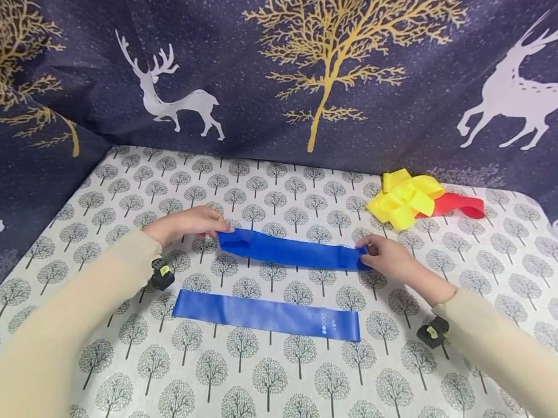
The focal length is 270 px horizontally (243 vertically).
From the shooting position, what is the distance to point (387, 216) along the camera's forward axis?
558 millimetres

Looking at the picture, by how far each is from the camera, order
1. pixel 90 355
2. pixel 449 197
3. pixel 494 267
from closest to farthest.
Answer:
pixel 90 355 → pixel 494 267 → pixel 449 197

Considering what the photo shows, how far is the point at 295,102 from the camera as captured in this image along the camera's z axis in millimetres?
513

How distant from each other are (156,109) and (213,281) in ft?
1.210

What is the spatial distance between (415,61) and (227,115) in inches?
12.69

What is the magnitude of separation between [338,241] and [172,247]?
0.323 m

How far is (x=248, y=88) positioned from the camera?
1.568 ft

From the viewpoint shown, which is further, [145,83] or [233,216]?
[233,216]

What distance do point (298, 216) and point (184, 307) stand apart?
289mm

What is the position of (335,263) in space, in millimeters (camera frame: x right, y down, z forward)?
(102, 111, 510)

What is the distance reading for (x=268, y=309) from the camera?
1.475 feet

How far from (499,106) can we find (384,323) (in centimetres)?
46.1

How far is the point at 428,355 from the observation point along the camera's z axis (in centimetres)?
43.2

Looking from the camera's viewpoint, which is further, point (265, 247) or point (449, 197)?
point (449, 197)

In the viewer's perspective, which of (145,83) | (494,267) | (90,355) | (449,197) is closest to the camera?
(90,355)

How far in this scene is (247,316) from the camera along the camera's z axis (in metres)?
0.437

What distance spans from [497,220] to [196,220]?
1.974 ft

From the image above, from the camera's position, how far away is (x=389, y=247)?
0.461 m

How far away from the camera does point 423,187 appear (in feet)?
1.973

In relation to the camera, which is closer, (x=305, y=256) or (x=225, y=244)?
(x=225, y=244)

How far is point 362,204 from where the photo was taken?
1.986 ft

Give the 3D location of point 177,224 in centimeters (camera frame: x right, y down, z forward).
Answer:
(-15.4, 2.7, 40.3)

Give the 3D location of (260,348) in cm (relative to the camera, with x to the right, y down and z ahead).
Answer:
(-2.8, 23.9, 41.5)
